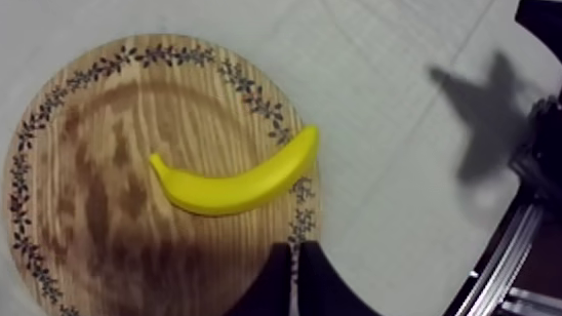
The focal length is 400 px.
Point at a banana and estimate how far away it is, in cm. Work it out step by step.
Location: (232, 194)
Endpoints: (163, 189), (313, 162)
Size in the image = √((313 - 163)² + (189 - 162)²) = 152 px
Physical size ≈ 13.8 cm
Distance from the camera = focal length · physical size / size in the image = 400 · 13.8 / 152 = 36.3 cm
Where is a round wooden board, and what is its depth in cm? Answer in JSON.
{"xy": [136, 267], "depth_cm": 34.1}
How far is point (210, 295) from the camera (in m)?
0.340
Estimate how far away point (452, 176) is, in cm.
39.4
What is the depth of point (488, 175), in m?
0.399
